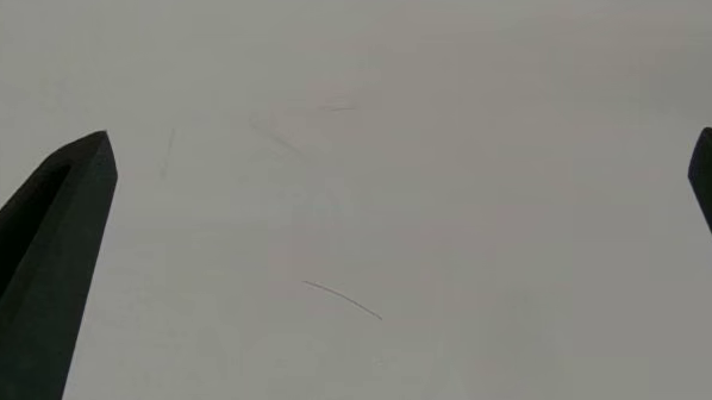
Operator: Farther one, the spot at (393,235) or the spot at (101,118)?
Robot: spot at (101,118)
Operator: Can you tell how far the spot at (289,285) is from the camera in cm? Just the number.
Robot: 25.7
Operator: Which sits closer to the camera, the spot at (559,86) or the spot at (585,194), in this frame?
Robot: spot at (585,194)
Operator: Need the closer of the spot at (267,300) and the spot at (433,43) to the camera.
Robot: spot at (267,300)
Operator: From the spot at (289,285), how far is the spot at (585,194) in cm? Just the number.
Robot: 12.2
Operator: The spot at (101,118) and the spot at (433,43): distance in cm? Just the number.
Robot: 16.1
